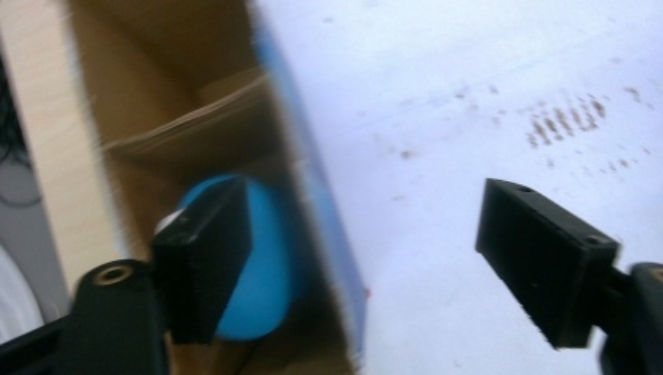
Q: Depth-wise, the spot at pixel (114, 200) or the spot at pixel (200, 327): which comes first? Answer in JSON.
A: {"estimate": "spot at pixel (200, 327)"}
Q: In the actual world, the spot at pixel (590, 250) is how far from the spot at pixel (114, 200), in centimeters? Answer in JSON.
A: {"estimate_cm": 19.3}
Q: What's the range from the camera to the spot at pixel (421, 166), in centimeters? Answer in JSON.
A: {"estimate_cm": 32.1}
